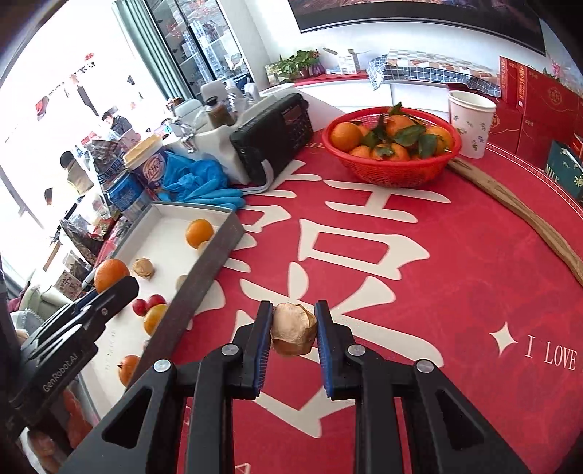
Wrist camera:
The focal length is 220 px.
**Question:** Is the point at (156,287) or is the point at (295,388) the farther one from the camera?
**Answer:** point at (156,287)

**Question:** For this image, determine the depth of the point at (130,137). Use inches.
**Answer:** 11.8

**Question:** What's the z-distance of the point at (297,369) from the camera, in inches?
**Answer:** 5.8

